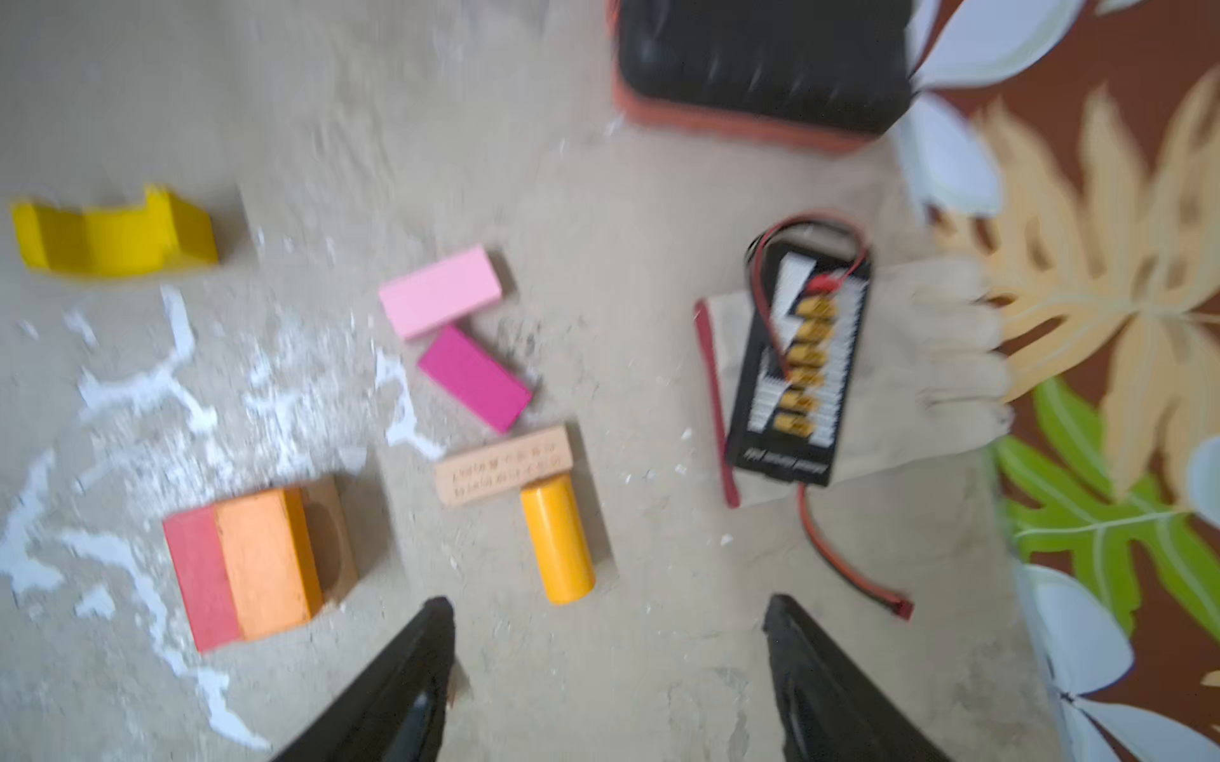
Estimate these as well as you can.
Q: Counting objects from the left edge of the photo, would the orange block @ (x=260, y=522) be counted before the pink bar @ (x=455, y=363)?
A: yes
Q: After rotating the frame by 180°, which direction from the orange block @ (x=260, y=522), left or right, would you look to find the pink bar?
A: left
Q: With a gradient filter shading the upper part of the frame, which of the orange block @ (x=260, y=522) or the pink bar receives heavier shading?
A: the pink bar
